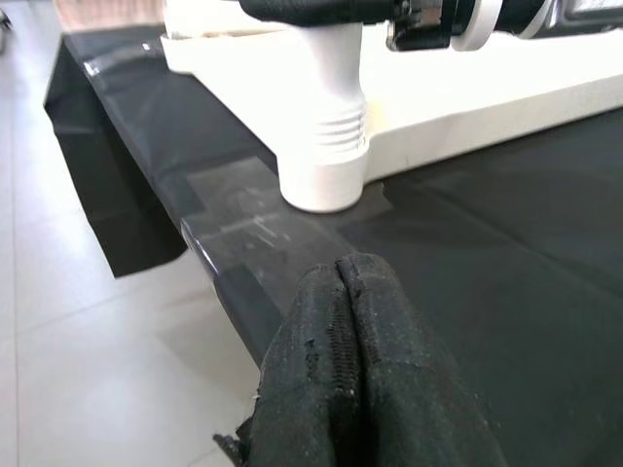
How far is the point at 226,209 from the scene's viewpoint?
240 mm

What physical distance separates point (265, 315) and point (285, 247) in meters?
0.05

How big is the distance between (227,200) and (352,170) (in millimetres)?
82

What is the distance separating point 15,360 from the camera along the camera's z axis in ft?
2.99

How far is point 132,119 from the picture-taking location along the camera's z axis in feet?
1.16

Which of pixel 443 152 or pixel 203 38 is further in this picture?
pixel 203 38

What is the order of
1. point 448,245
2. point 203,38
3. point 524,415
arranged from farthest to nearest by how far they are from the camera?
1. point 203,38
2. point 448,245
3. point 524,415

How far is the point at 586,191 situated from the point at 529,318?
0.430 feet

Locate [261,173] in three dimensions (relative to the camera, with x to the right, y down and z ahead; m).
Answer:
(-0.037, -0.040, 0.271)

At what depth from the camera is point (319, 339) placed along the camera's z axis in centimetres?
6.5

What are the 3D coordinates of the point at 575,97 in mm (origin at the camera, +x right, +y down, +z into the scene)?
(206, -106, 309)

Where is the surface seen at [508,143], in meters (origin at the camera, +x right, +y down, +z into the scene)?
(0.150, -0.069, 0.303)

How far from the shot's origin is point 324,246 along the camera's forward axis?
0.21 metres

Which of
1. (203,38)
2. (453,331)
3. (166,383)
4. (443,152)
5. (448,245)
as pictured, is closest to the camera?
(453,331)

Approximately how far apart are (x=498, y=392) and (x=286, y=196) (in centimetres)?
15.2

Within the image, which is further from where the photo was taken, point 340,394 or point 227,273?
point 227,273

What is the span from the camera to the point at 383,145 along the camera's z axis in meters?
0.24

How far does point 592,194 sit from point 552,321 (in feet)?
0.41

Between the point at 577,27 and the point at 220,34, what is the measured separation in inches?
14.05

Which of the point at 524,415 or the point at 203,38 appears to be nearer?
the point at 524,415

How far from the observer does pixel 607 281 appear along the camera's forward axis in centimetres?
18.9

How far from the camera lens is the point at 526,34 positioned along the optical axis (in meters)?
0.17

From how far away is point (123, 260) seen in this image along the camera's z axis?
2.944ft
